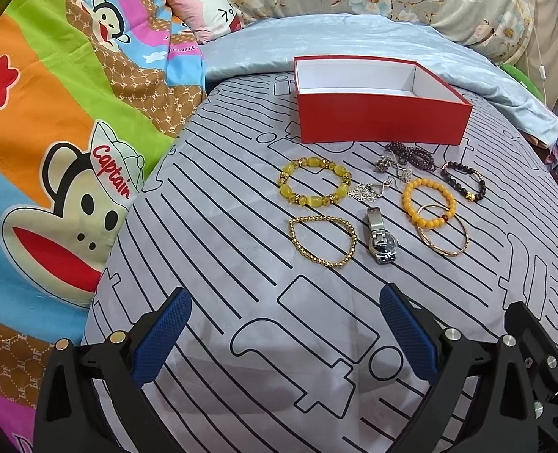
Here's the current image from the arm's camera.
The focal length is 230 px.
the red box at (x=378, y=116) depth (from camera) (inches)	9
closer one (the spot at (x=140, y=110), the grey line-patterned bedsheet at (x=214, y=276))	grey line-patterned bedsheet at (x=214, y=276)
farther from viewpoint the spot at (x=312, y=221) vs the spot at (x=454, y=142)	spot at (x=454, y=142)
